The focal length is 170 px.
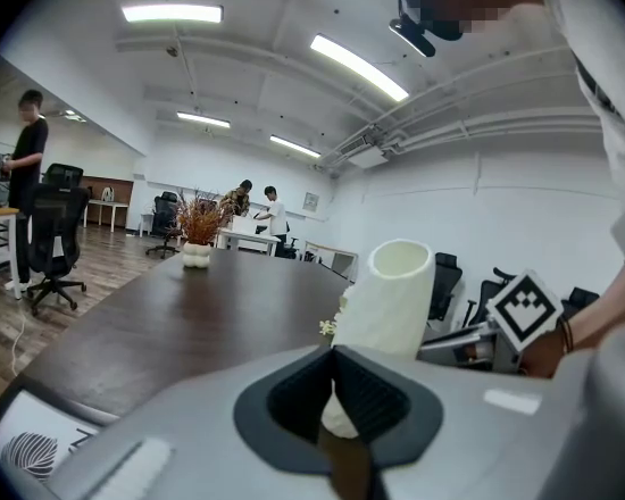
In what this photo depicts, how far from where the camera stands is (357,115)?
8.438ft

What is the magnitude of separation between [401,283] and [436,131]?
9.089ft

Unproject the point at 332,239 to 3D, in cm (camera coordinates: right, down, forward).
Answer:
(57.2, -31.6, 490.7)

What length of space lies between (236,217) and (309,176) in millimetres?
3543

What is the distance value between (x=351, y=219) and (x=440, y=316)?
313.7 centimetres

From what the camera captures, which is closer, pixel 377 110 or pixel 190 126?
pixel 377 110

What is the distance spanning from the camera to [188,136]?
362.6 centimetres

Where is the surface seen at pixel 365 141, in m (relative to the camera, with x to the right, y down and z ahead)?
(0.945, -2.040, 2.819)

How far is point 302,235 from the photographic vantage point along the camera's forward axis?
17.743 feet

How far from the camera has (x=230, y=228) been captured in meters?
2.30

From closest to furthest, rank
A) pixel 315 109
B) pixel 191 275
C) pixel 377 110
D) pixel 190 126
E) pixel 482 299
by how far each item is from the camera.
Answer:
pixel 191 275 < pixel 482 299 < pixel 377 110 < pixel 315 109 < pixel 190 126

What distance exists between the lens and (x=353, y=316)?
0.12 metres

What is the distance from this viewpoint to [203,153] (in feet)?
12.84

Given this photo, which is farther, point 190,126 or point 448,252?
point 190,126

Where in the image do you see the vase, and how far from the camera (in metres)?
(388, 300), 0.108 metres

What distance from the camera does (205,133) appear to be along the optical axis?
378.6 cm

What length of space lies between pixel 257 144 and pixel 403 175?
377.0 centimetres

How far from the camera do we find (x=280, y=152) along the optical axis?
4.61 m
